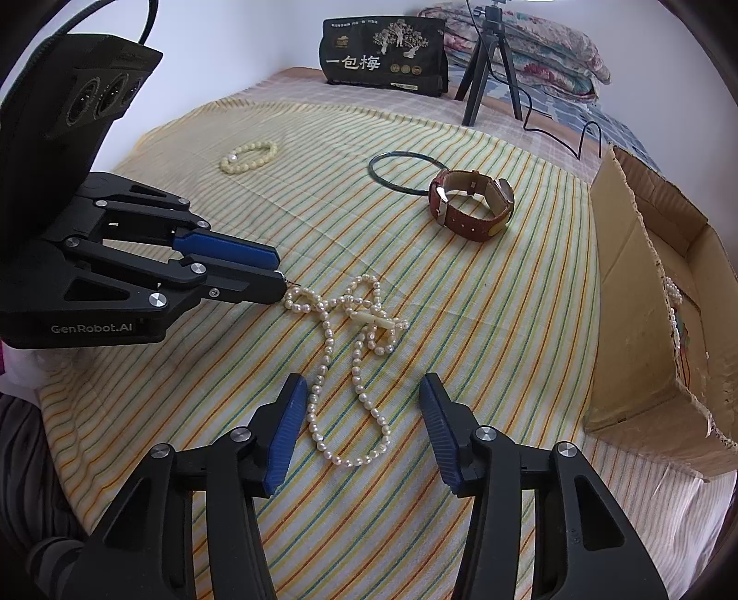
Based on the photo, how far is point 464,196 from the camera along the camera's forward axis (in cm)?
19.0

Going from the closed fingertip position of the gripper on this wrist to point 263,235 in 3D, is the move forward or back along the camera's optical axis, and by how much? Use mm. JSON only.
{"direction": "forward", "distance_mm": 42}

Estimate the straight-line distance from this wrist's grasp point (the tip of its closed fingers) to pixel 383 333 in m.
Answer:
0.026

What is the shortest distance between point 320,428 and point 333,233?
111 mm

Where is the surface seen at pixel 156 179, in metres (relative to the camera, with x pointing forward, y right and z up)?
(0.240, -0.239, 0.147)

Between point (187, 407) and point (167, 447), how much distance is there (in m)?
0.058

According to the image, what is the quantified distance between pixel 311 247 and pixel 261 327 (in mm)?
57

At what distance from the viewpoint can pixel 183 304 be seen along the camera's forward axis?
0.309 feet

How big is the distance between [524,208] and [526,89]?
32.79 inches

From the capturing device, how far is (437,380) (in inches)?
4.30

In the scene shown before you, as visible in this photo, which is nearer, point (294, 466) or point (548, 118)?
point (294, 466)

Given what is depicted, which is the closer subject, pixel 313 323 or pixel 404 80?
pixel 313 323

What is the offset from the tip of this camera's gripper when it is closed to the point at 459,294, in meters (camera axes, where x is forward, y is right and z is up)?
(0.012, 0.049, 0.043)

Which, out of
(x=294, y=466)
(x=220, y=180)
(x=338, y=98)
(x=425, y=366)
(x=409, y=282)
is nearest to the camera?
(x=294, y=466)

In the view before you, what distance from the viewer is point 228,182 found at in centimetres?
21.5

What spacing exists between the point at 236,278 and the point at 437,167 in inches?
7.26

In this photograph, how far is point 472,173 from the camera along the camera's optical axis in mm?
175

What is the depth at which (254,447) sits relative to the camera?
0.235ft

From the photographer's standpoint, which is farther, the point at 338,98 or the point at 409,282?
the point at 338,98

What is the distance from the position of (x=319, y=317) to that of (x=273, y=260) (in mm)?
41

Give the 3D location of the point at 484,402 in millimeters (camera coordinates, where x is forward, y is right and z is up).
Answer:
(111, 53, -42)

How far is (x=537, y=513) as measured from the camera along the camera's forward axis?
56mm

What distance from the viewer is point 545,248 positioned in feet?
0.522

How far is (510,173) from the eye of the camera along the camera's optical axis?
0.692 ft

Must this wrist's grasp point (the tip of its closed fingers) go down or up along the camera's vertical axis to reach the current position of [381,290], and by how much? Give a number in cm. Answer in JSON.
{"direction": "up", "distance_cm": 4.5}

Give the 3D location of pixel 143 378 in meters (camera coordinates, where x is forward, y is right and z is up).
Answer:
(0.120, -0.123, -0.040)

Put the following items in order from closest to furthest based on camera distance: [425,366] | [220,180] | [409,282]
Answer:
[425,366] → [409,282] → [220,180]
